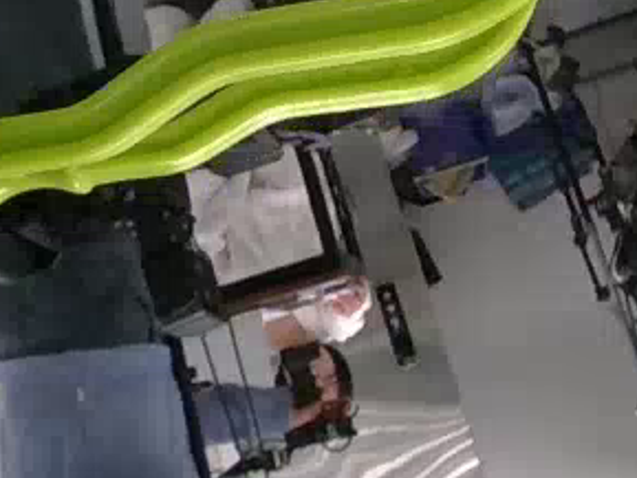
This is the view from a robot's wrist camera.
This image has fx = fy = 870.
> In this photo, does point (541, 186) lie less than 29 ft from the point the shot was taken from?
Yep
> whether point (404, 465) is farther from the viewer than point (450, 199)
Nope
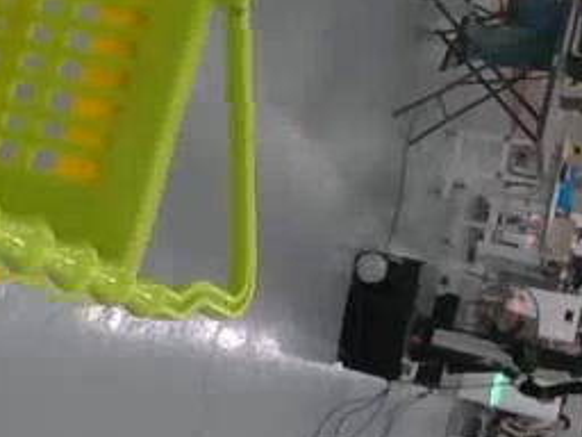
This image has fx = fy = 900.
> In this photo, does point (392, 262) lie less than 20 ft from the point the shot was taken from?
Yep
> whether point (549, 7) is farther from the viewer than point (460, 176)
Nope
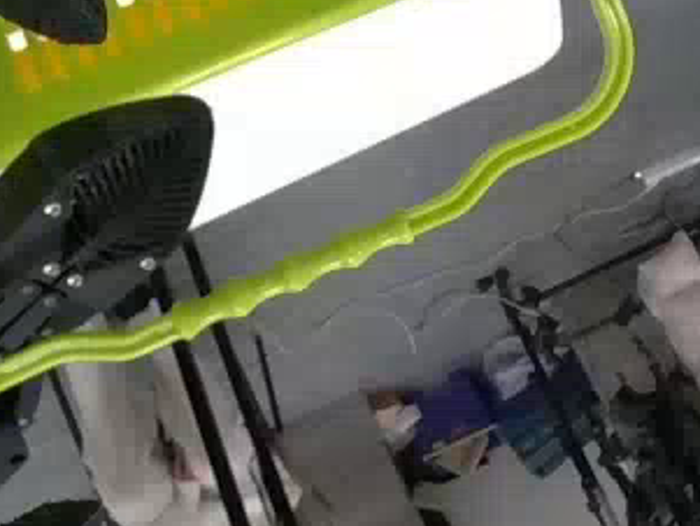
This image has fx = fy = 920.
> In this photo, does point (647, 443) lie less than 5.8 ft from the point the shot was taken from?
Nope
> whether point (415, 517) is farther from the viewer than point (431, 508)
Nope
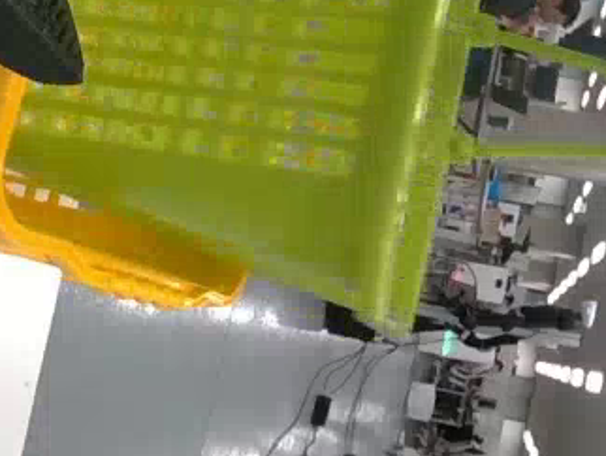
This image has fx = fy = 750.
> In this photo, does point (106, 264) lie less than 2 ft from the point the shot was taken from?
Yep
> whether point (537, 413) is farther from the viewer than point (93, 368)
Yep
